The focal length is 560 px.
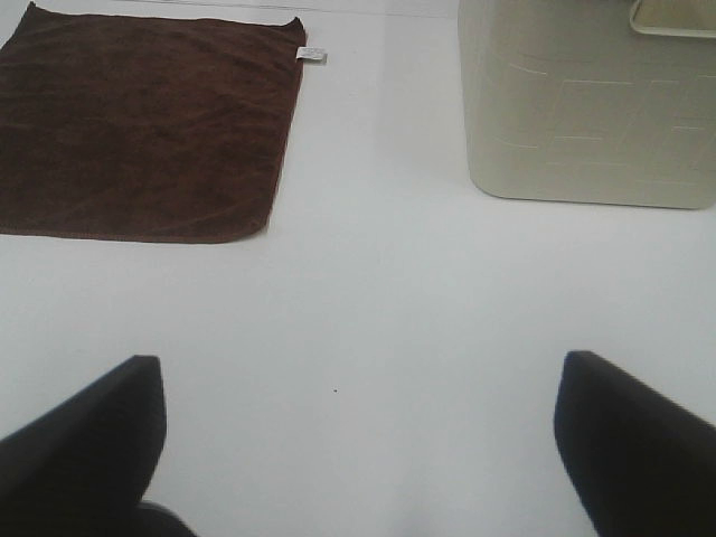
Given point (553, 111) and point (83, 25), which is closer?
point (553, 111)

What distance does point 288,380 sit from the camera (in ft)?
1.277

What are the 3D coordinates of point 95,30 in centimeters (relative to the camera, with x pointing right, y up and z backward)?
(-28.9, 24.0, -62.2)

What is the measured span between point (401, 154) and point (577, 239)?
0.173 meters

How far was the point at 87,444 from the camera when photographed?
89 mm

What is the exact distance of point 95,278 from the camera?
1.451 feet

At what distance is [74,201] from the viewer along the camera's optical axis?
48.1 cm

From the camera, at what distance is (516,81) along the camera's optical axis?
0.382 m

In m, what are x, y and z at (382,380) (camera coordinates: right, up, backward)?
(0.017, -0.092, -0.389)

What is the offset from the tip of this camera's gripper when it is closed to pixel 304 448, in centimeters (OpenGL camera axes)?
(-3.5, -9.7, -24.2)

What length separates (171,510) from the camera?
1.113 feet

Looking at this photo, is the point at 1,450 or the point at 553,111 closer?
the point at 1,450

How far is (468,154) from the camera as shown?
0.515 metres

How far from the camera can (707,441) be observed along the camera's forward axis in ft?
0.271

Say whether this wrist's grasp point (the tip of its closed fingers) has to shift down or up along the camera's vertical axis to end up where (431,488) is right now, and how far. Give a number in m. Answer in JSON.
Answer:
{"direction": "down", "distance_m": 0.116}

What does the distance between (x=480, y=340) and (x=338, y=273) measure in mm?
120

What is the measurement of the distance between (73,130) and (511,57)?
40.0 centimetres

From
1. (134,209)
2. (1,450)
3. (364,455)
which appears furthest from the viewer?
(134,209)

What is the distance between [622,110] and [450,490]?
0.279m

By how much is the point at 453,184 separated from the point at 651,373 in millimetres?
216

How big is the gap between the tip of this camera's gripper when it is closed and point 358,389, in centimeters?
27.3

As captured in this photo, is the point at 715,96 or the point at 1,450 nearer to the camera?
the point at 1,450

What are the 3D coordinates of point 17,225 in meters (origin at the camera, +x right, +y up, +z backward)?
(-0.281, 0.020, -0.466)

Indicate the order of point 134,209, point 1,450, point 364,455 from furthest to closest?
point 134,209 > point 364,455 > point 1,450

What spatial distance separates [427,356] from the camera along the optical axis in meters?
0.401

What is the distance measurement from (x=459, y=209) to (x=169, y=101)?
0.304m

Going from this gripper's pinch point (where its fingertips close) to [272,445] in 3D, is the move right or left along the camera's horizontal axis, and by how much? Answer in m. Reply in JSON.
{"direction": "left", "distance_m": 0.056}
